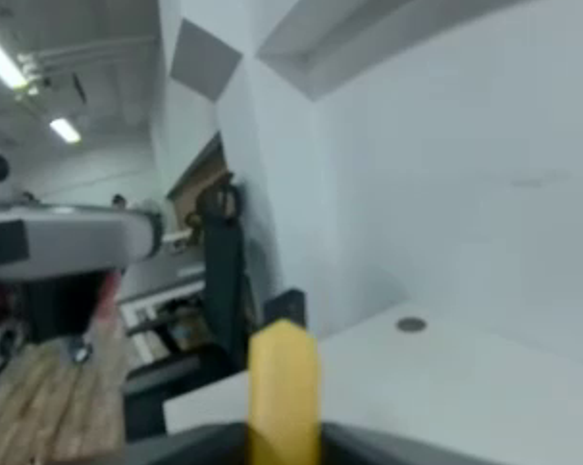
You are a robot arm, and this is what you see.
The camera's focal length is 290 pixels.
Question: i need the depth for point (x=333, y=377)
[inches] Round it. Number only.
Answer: 19

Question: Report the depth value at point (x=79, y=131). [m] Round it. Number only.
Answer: 5.86

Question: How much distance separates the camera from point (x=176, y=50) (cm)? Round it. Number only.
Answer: 85

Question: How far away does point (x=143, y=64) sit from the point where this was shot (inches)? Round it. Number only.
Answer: 149

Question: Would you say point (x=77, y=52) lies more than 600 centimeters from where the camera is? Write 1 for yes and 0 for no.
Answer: 0

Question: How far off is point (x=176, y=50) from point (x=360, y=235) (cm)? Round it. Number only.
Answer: 83

